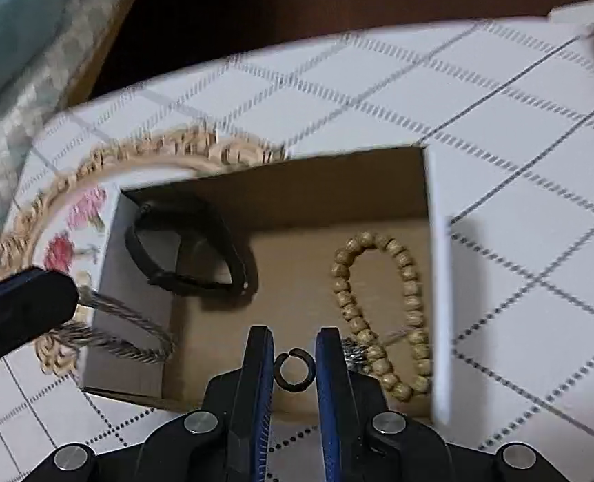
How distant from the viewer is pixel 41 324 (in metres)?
0.124

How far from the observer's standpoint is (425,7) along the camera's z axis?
35.16 inches

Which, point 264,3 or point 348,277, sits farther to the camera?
point 264,3

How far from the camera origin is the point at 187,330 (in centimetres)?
26.2

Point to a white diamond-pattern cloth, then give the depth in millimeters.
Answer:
[537,246], 211 millimeters

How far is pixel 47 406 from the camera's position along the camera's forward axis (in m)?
0.281

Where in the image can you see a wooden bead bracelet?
(382, 308)

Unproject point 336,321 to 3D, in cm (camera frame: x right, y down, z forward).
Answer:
(2.2, 4.5, 23.4)

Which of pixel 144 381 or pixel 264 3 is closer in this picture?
pixel 144 381

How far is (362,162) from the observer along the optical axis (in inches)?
7.67

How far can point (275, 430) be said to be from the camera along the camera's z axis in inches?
8.80

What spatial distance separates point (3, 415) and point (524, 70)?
1.678ft

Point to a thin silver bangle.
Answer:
(127,329)

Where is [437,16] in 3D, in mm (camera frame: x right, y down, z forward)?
(337, -533, 871)

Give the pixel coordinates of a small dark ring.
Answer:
(294, 372)

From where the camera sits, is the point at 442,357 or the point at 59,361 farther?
the point at 59,361

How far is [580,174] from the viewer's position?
214mm

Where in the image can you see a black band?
[186,246]

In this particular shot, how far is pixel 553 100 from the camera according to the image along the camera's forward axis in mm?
236

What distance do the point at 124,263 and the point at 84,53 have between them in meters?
0.482

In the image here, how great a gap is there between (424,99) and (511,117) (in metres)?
0.061

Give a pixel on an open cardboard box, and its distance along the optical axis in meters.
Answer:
[437,288], 0.155 meters

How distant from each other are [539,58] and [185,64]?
3.394 ft
